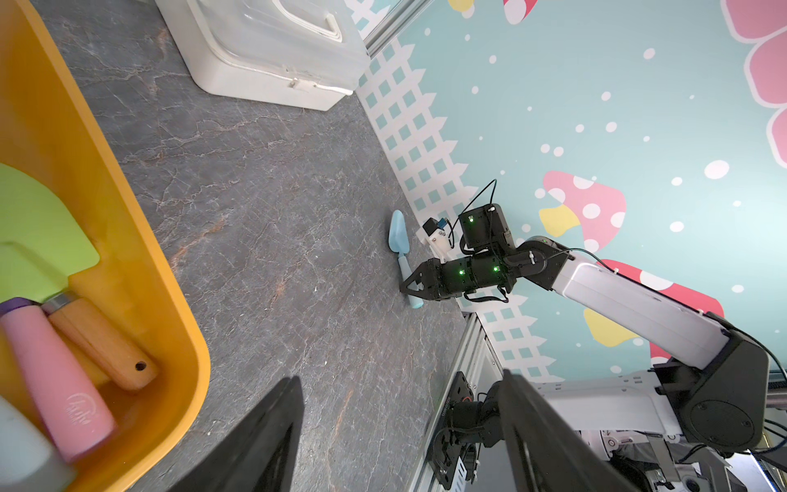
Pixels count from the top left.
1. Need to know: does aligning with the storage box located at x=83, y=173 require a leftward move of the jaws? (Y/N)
Y
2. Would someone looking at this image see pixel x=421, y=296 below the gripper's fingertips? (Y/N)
N.
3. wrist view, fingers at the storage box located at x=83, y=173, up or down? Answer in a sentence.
Head up to aim at the storage box located at x=83, y=173.
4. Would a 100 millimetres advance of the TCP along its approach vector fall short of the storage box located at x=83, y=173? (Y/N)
Y
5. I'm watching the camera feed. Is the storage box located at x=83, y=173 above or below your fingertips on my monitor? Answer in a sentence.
In the picture, the storage box located at x=83, y=173 is above the fingertips.
